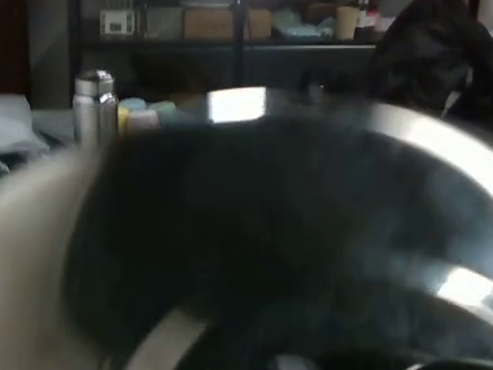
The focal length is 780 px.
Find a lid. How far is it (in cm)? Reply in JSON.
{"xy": [91, 82], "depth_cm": 181.0}
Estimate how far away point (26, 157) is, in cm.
173.4
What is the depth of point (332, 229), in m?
0.143
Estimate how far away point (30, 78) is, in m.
3.496
